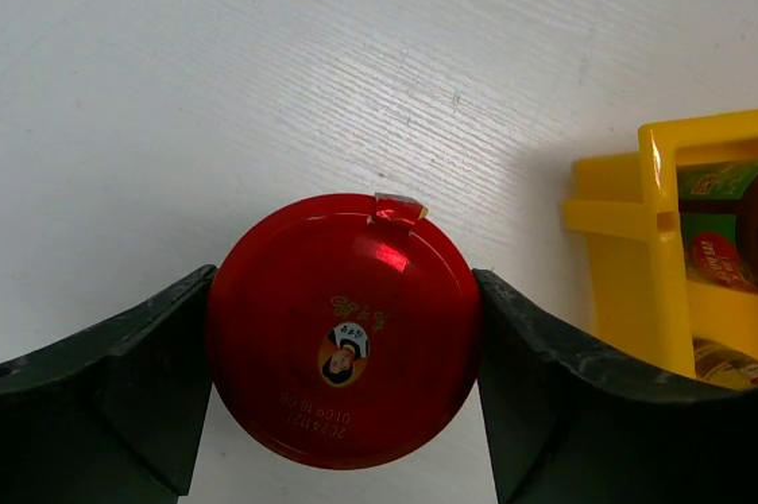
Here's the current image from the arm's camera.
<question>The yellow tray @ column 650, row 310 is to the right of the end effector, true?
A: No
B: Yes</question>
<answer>B</answer>
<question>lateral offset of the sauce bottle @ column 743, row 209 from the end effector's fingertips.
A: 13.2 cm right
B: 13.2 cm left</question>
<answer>A</answer>
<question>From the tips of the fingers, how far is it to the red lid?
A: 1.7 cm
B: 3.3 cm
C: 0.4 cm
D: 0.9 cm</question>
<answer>B</answer>
